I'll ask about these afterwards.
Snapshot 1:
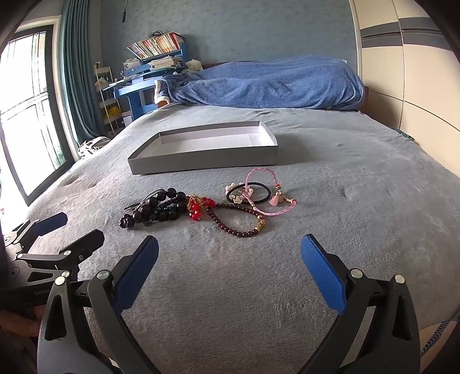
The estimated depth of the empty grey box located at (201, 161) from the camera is 31.0 cm.
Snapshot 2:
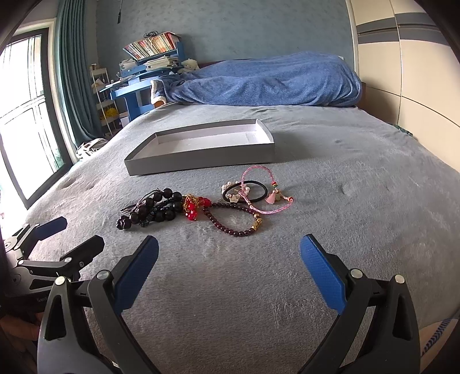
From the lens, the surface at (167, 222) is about 21.4 cm away.
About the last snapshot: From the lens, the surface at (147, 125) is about 68.5 cm away.
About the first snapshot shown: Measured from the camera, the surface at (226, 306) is 12.0 cm away.
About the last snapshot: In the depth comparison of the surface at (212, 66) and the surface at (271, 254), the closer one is the surface at (271, 254).
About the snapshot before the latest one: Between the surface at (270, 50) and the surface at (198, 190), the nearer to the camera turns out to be the surface at (198, 190).
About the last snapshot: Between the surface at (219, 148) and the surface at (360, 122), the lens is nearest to the surface at (219, 148).
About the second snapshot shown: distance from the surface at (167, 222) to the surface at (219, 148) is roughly 14.9 cm
